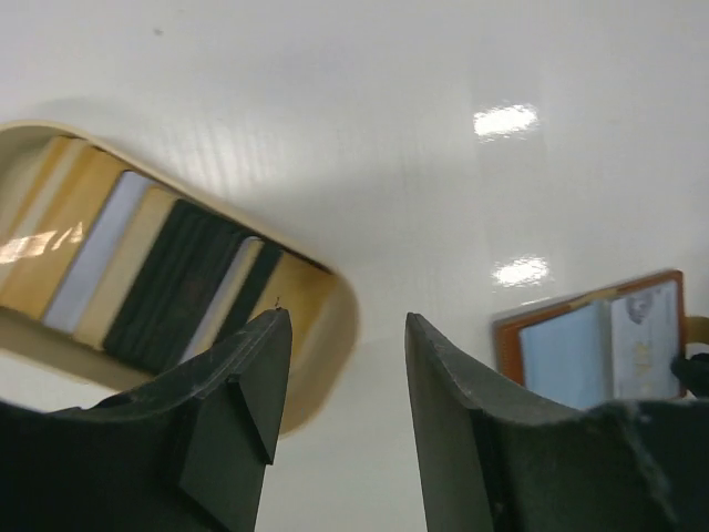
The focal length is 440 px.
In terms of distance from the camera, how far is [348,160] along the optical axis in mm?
255

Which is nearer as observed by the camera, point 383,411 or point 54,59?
point 54,59

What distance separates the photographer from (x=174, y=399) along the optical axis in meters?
0.076

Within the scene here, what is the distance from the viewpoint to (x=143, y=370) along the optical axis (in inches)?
8.49

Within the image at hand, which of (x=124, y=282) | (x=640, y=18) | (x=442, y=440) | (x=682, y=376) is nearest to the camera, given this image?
(x=442, y=440)

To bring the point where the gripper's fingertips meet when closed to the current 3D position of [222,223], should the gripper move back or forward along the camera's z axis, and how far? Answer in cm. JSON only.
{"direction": "forward", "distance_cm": 6.5}

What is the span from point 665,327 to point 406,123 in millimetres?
250

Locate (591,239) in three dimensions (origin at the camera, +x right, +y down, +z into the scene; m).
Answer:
(0.164, -0.018, 0.298)

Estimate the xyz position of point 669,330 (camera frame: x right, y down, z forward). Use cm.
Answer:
(24.0, 4.9, 32.5)

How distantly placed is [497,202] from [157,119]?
204 millimetres

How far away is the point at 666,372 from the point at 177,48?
39.9cm

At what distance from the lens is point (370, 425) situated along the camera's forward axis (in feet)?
0.945

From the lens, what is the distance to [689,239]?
1.038 ft

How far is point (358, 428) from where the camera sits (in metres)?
0.286

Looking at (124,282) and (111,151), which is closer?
(111,151)

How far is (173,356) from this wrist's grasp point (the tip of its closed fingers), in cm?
11.2

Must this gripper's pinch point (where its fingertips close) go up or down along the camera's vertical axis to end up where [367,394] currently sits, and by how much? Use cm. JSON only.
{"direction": "down", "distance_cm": 6.6}

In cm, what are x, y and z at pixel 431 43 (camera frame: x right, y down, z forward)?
(4.7, -12.9, 25.5)

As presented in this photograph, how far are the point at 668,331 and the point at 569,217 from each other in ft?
0.421

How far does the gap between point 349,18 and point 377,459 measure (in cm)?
27.3

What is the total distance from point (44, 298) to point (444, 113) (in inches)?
9.13

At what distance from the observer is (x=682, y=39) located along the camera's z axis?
0.290 metres

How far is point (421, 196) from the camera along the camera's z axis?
0.879ft

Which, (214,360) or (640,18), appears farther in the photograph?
(640,18)

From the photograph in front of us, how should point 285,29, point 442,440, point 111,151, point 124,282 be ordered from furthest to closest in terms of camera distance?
point 285,29 → point 124,282 → point 111,151 → point 442,440

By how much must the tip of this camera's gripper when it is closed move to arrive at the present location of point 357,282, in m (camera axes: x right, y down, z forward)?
(0.008, -0.007, 0.119)

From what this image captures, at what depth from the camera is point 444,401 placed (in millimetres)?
79
